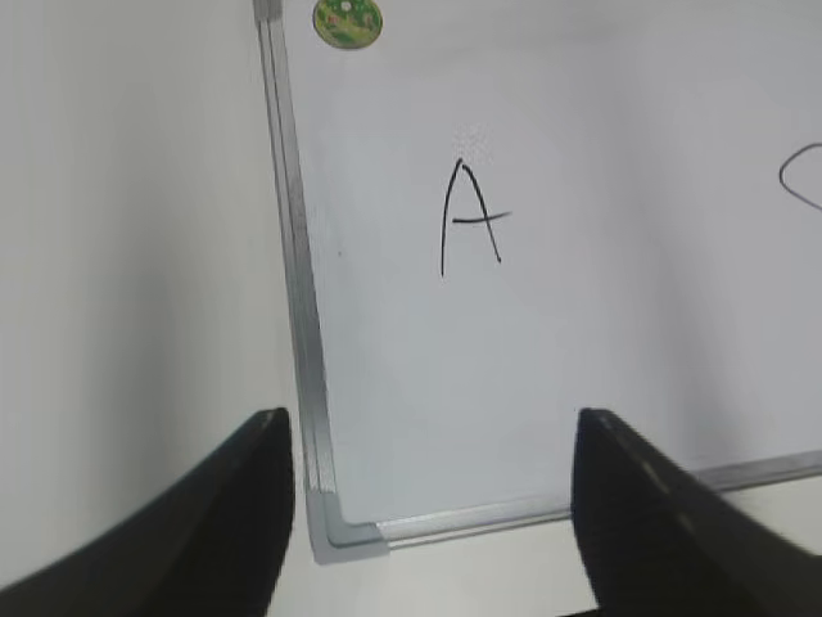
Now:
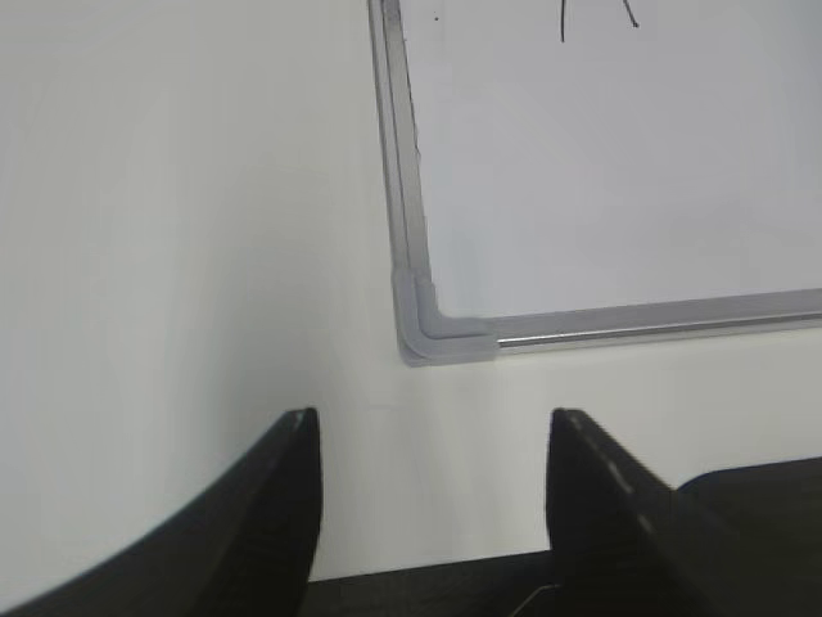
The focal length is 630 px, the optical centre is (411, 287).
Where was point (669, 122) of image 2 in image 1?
[520, 347]
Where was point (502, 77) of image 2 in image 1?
[394, 307]
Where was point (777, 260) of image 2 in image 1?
hidden
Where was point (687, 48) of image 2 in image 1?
[536, 281]
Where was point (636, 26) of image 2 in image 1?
[499, 261]
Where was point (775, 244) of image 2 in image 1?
hidden
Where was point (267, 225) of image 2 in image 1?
[201, 447]
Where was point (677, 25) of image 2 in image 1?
[529, 259]
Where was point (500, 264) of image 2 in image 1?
[390, 474]
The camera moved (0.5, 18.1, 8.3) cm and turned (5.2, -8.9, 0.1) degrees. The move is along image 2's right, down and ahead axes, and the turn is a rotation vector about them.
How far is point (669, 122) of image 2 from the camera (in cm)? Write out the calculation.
Same point in image 1: (520, 347)
Lens distortion: small
Corrected for the turn = (520, 347) rotated by (-5.2, 8.9, -0.1) degrees = (627, 409)
Parallax in y = 409 − 122 = 287 px
Pixels from centre = 409 − 287 = 122 px
Depth = (focal length × move down − pixels from centre × move ahead) ÷ parallax = (630 × 18.1 − 122 × 8.3) ÷ 287 = (11403 − 1012.6) ÷ 287 = 10390.4 ÷ 287 = 36.2 cm
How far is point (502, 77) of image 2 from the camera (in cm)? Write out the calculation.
Same point in image 1: (394, 307)
Lens distortion: small
Corrected for the turn = (394, 307) rotated by (-5.2, 8.9, -0.1) degrees = (493, 365)
Parallax in y = 365 − 77 = 288 px
Pixels from centre = 365 − 287 = 78 px
Depth = (focal length × move down − pixels from centre × move ahead) ÷ parallax = (630 × 18.1 − 78 × 8.3) ÷ 288 = (11403 − 647.4) ÷ 288 = 10755.6 ÷ 288 = 37.3 cm
